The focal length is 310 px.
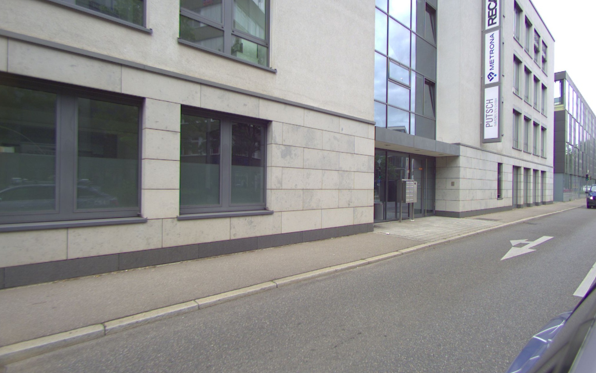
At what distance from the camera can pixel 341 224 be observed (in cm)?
862

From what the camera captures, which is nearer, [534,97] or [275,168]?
[275,168]

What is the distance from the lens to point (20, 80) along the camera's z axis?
428cm

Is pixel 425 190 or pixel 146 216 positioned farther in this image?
pixel 425 190

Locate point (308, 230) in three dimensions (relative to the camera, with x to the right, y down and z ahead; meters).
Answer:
(0.27, 1.05, 7.78)

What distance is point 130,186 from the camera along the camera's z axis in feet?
17.4

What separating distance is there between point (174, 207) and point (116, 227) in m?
0.96

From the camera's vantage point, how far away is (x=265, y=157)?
717 cm

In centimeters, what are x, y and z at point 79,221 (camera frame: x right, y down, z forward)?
(-326, 50, 459)

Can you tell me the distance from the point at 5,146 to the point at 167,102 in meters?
2.30

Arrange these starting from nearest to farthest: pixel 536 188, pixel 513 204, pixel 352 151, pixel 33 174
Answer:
pixel 33 174, pixel 352 151, pixel 513 204, pixel 536 188

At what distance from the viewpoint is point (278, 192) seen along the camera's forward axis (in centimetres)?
713

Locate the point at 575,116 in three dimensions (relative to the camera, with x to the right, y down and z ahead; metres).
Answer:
(31.21, -7.60, 35.31)

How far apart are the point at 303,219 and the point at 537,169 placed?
25.9 metres

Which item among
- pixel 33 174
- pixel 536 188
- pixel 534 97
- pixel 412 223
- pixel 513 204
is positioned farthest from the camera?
pixel 536 188

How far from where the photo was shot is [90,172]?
4888 mm

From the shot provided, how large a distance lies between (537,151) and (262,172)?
25.4 meters

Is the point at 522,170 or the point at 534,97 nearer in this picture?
the point at 522,170

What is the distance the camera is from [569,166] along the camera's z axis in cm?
3320

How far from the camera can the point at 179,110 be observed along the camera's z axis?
559 centimetres

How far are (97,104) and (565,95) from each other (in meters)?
44.1

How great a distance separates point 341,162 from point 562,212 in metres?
17.1

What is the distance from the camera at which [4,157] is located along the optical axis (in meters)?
4.22
